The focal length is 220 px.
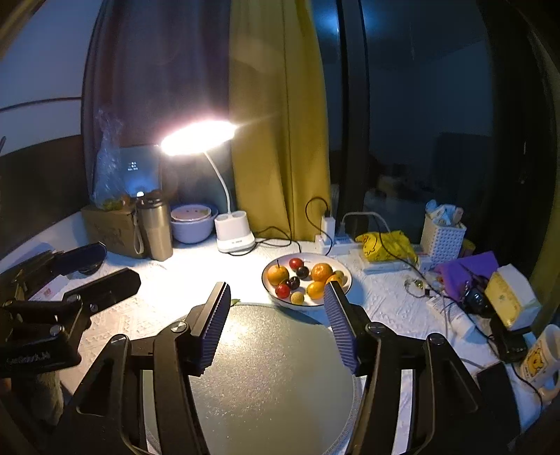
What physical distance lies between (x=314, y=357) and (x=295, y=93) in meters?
0.52

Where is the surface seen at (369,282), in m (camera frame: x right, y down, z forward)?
(0.199, 0.114, 0.427)

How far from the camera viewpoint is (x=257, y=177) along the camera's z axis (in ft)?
1.79

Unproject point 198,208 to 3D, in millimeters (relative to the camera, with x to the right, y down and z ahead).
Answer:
(-243, -63, 633)

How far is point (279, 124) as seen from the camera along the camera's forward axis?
1.545ft

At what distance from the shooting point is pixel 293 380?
232 mm

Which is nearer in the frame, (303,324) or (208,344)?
(208,344)

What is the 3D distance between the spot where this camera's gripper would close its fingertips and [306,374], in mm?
197

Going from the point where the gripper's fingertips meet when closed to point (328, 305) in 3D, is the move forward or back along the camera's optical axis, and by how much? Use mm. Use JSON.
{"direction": "back", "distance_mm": 19}

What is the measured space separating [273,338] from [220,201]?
0.40 meters

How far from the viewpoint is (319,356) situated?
0.880ft

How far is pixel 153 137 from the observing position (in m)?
0.54

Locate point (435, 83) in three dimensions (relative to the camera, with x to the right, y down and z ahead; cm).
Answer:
(50.1, -46.3, 42.3)

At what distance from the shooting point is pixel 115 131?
47.0 cm

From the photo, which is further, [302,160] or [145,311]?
[302,160]

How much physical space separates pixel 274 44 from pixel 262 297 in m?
0.56

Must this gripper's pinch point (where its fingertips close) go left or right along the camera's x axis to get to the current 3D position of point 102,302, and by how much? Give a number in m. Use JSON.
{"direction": "left", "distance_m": 0.100}

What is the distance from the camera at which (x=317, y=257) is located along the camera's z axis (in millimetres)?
483

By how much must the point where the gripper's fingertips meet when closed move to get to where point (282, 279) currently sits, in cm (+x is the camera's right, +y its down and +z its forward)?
(0.9, 5.9, 27.7)

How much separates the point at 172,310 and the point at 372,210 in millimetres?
596

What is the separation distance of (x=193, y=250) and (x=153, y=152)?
0.34m

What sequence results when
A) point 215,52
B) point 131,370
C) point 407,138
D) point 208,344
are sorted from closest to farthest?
1. point 131,370
2. point 208,344
3. point 215,52
4. point 407,138

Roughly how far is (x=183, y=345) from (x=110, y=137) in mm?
679

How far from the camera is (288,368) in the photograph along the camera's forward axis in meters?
0.25

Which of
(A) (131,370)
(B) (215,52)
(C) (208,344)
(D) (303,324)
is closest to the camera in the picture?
(A) (131,370)

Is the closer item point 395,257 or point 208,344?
point 208,344

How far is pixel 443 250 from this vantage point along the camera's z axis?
16.24 inches
